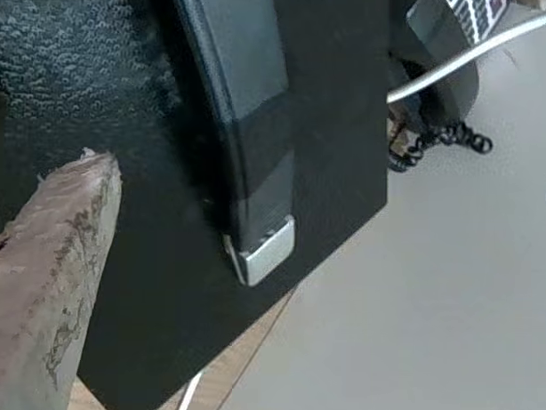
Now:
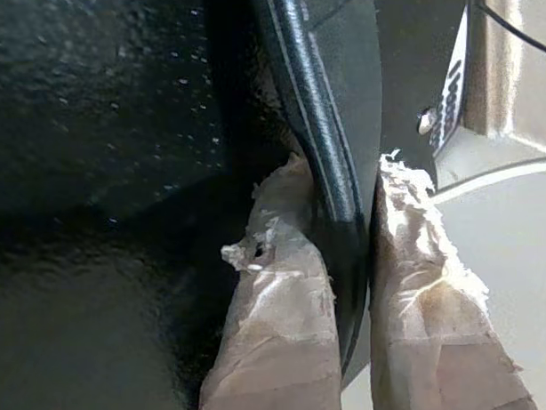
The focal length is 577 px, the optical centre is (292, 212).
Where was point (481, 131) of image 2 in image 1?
[534, 5]
